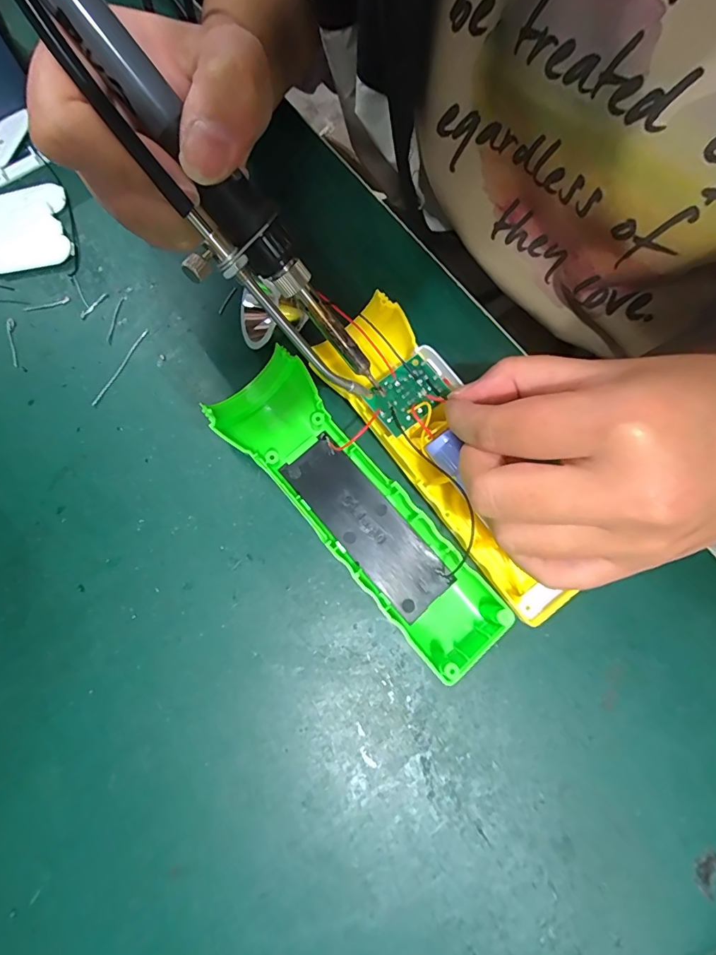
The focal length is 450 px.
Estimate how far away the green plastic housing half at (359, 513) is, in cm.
21.4
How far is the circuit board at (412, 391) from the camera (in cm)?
21.0
